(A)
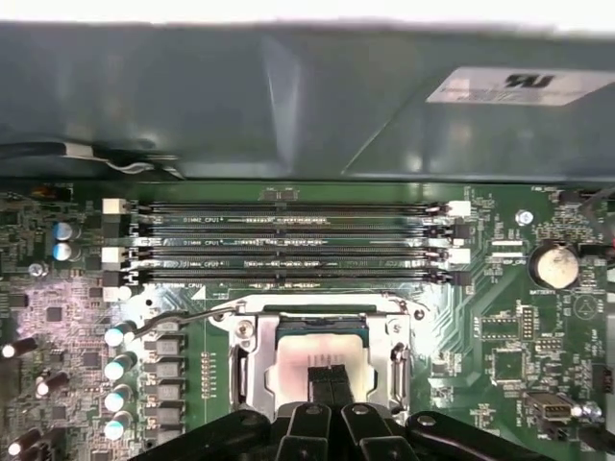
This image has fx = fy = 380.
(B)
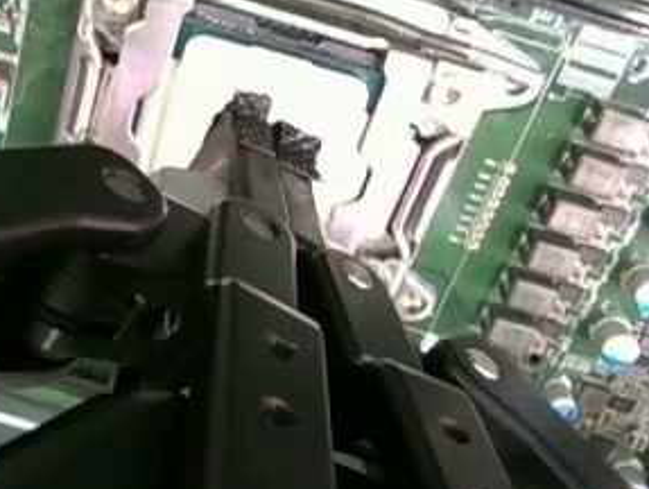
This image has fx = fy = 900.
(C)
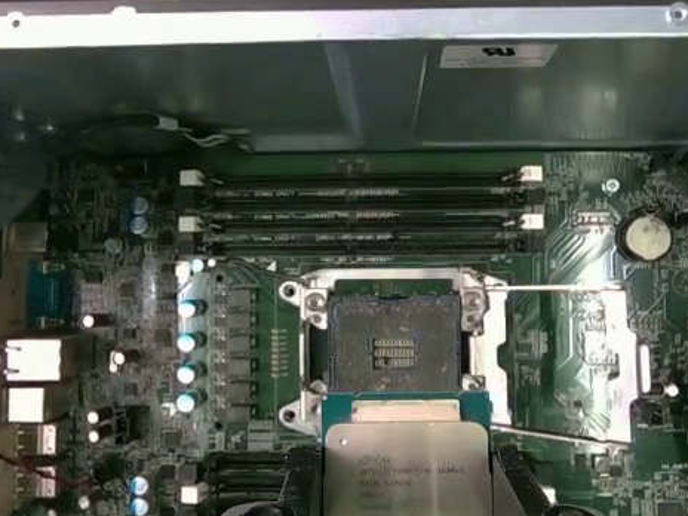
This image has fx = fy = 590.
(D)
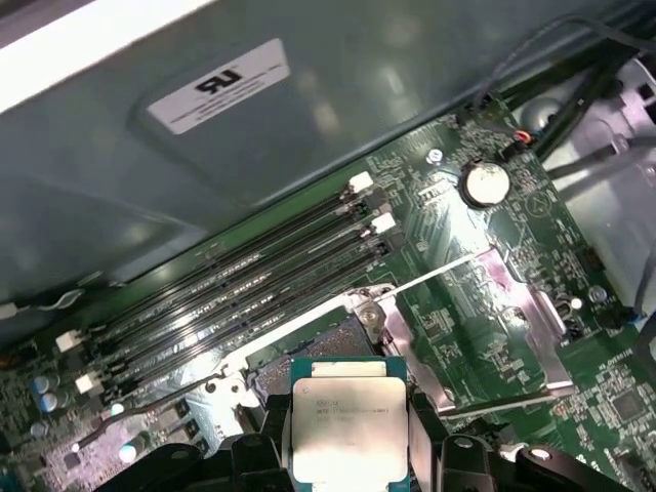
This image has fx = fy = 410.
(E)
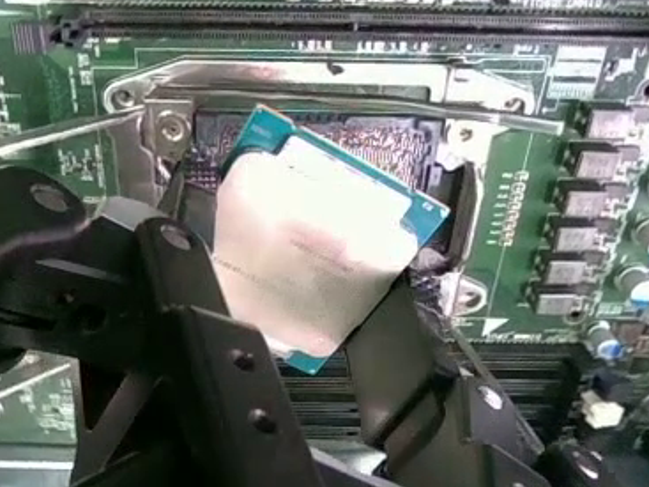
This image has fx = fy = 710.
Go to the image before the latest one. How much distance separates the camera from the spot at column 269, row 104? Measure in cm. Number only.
10.4
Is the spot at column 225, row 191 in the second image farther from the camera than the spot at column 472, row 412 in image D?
no
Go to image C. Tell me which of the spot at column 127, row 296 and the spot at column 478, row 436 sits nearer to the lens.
spot at column 478, row 436
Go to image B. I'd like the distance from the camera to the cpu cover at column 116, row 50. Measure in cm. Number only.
18.0
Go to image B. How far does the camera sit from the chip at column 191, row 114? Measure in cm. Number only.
18.4
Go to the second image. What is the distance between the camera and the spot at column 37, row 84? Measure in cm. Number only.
18.8
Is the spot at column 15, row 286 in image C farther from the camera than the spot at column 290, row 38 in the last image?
yes
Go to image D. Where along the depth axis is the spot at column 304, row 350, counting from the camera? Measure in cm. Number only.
18.8
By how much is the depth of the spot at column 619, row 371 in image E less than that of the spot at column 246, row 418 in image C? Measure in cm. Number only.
4.0
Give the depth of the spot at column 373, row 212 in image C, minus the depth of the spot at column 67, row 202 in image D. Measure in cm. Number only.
16.7
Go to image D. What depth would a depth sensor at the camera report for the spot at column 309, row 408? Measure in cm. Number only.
15.1
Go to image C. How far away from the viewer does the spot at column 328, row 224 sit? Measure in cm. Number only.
26.7
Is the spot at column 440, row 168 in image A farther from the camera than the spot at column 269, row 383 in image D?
no
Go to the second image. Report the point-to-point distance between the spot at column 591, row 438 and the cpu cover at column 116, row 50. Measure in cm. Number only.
14.7
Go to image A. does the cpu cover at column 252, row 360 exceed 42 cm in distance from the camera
no
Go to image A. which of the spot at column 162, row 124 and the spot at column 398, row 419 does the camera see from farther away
spot at column 398, row 419
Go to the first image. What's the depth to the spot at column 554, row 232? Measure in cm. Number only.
18.5
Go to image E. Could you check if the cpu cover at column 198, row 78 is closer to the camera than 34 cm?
yes
